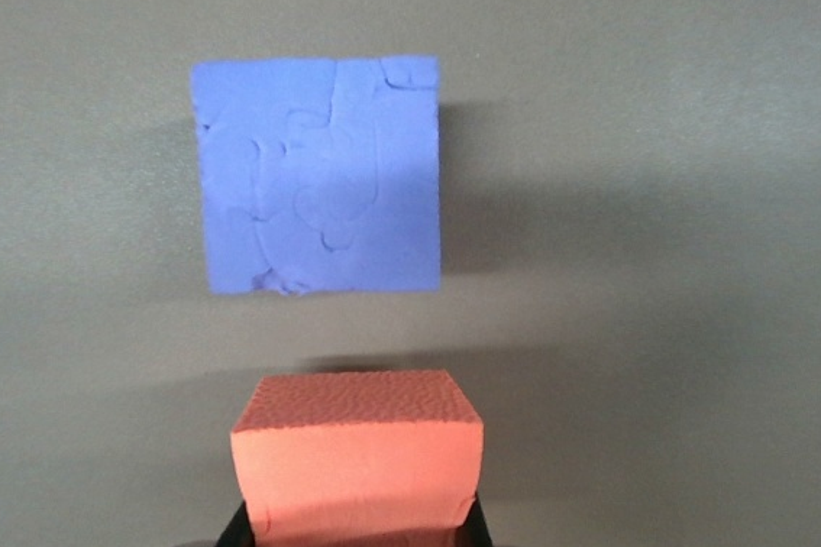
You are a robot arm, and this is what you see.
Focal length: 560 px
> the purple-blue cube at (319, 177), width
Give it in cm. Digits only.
6.1
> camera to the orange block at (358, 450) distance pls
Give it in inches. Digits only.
5.1
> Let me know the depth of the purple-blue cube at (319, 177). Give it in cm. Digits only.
14.3
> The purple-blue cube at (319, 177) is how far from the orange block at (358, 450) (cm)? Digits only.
6.9
